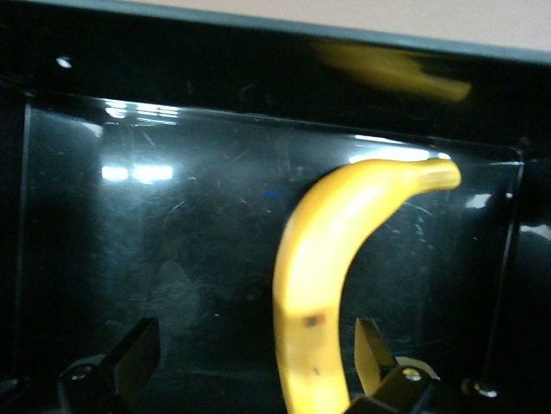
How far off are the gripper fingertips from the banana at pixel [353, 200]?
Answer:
About 83 millimetres.
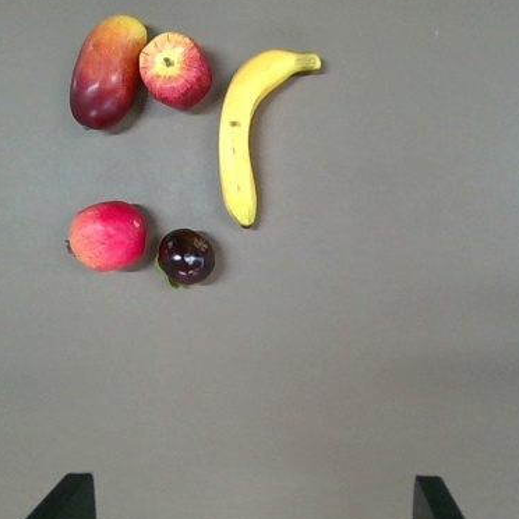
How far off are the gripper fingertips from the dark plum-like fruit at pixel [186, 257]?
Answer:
About 422 millimetres.
